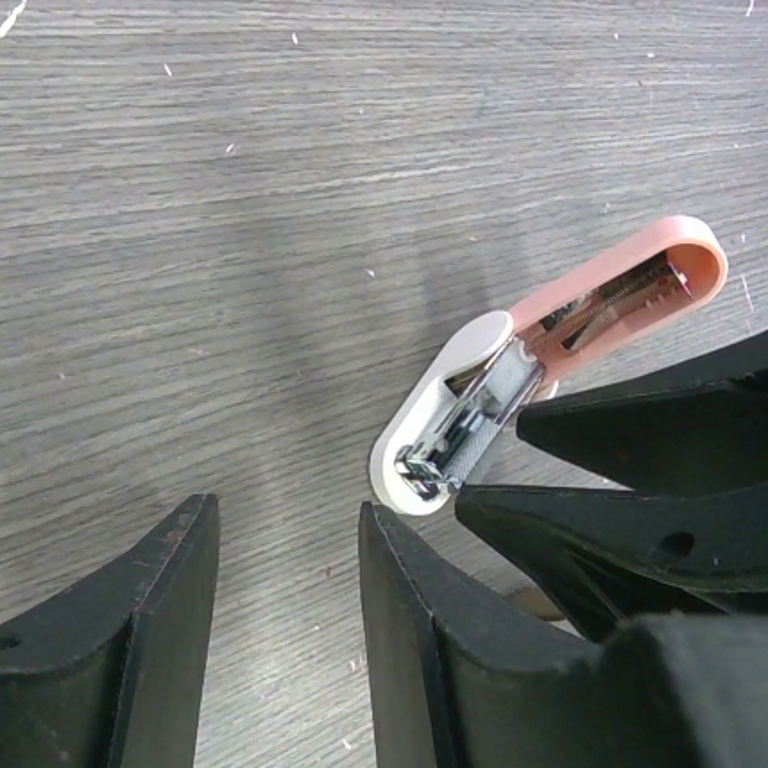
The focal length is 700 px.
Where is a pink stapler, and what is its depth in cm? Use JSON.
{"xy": [507, 358], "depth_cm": 20.8}
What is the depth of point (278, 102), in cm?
19.8
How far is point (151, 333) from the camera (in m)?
0.177
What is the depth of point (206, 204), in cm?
18.6
